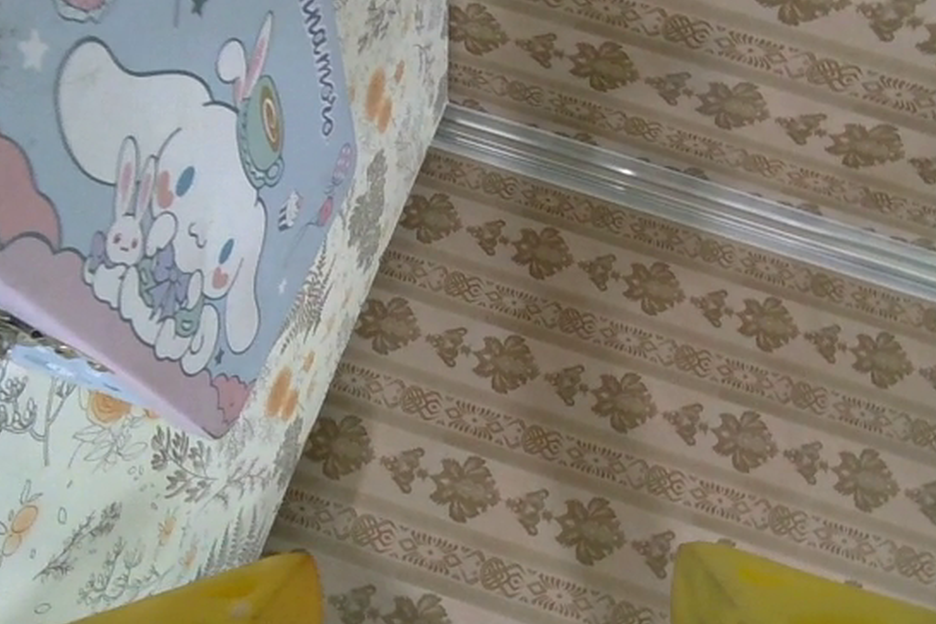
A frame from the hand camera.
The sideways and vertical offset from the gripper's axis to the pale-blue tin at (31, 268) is 8.4 cm left and 3.1 cm up.
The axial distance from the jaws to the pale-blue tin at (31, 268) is 4.3 cm.
